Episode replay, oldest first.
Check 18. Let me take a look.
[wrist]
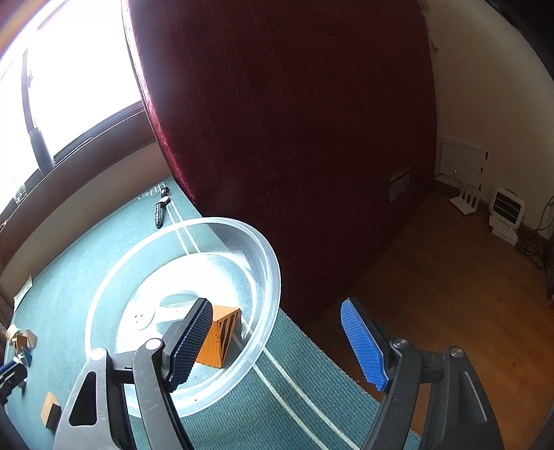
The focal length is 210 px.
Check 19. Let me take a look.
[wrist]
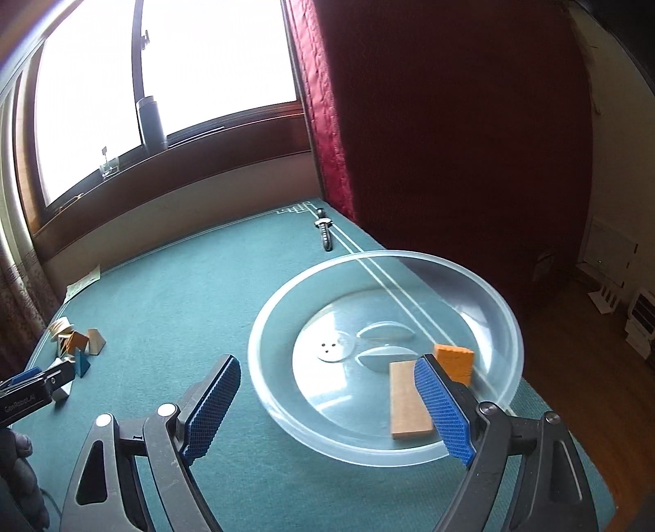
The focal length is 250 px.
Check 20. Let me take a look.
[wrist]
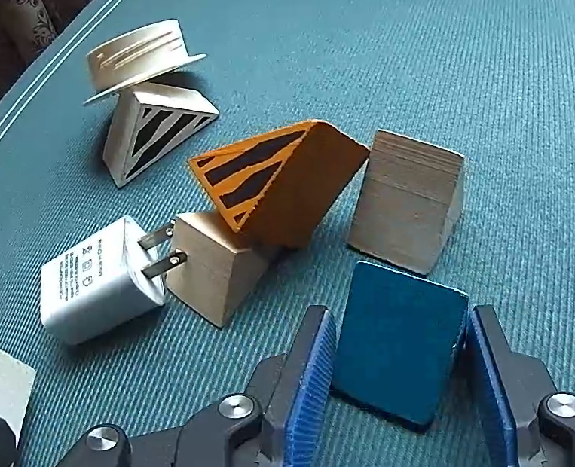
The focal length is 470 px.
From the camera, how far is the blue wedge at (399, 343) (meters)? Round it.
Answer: roughly 0.11 m
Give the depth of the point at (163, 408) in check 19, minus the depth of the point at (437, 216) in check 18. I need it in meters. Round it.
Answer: -1.10 m
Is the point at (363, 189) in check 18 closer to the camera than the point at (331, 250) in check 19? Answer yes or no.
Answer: no
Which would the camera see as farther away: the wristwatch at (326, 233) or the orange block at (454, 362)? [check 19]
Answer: the wristwatch
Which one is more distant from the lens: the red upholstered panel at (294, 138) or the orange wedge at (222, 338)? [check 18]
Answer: the red upholstered panel
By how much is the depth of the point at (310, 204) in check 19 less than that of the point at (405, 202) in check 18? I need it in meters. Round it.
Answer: 0.45 m
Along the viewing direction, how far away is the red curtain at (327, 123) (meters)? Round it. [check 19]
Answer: roughly 0.41 m
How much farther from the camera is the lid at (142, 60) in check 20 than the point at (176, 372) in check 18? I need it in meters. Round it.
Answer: 0.13 m
